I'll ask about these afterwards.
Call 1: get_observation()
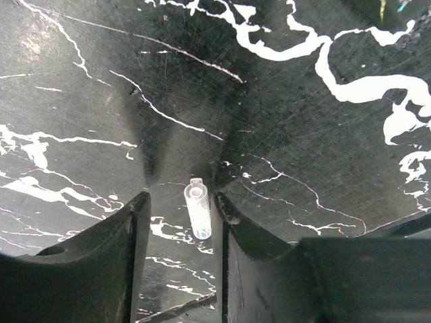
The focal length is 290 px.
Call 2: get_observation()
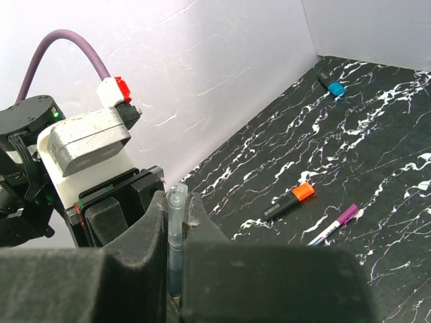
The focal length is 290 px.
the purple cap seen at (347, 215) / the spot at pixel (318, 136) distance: 20.9 cm.
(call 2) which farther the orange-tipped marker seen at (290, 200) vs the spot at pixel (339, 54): The spot at pixel (339, 54).
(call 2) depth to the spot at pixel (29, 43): 51.2 cm.
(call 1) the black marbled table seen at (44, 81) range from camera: 10.4 cm.
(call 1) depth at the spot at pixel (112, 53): 9.8 cm.
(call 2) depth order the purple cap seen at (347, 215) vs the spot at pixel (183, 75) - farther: The spot at pixel (183, 75).
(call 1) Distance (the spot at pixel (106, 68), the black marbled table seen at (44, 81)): 2.5 cm.
